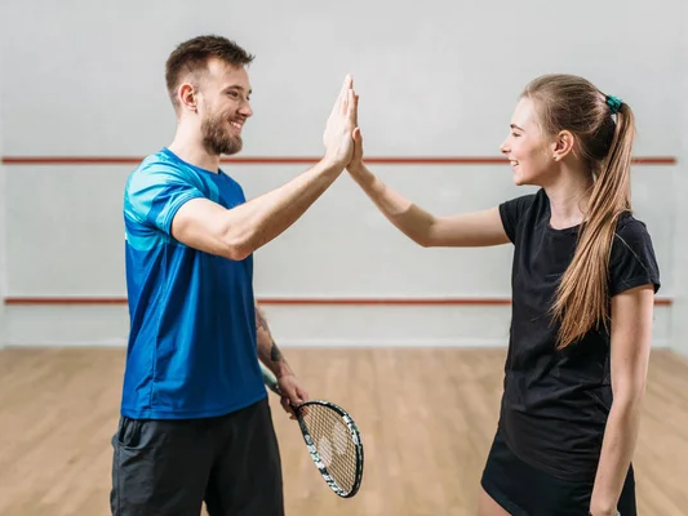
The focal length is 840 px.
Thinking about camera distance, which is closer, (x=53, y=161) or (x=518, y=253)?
(x=518, y=253)

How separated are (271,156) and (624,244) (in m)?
3.92

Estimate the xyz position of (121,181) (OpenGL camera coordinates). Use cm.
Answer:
(-133, 46, -500)

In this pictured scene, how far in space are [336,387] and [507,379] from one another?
2.63 m

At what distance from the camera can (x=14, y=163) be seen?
196 inches

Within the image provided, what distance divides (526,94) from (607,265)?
367 mm

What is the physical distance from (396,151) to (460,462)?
2480mm

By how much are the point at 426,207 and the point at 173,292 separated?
12.2 feet

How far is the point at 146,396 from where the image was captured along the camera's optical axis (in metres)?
1.45

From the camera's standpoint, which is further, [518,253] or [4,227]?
[4,227]

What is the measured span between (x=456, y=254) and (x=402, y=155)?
2.25ft

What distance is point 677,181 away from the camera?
4.98m

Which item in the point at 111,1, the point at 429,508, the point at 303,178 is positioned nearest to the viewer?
the point at 303,178

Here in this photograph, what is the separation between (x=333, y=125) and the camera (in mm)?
1436

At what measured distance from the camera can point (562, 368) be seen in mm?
1329

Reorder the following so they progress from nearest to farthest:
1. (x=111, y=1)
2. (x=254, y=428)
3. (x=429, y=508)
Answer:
1. (x=254, y=428)
2. (x=429, y=508)
3. (x=111, y=1)

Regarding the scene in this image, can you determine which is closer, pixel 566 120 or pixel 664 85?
pixel 566 120

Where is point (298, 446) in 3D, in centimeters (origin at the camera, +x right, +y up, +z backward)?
(-17, -72, -316)

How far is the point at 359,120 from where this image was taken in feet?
16.4

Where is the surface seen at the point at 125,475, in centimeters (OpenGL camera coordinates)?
(-38, -38, -145)

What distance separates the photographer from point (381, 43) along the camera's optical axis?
4969 millimetres

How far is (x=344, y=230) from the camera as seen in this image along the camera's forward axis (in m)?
5.08

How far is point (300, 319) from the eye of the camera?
5086 millimetres
